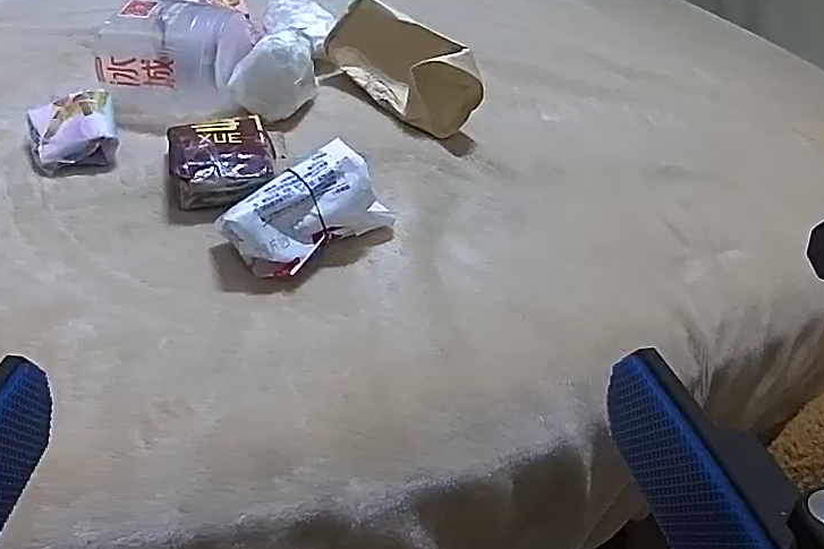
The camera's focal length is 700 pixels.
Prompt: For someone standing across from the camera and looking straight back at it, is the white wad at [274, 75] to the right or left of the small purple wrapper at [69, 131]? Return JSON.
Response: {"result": "left"}

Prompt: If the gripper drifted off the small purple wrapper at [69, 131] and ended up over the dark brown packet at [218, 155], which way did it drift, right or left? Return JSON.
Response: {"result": "right"}

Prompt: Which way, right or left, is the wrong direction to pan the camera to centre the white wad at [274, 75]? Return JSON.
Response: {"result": "right"}

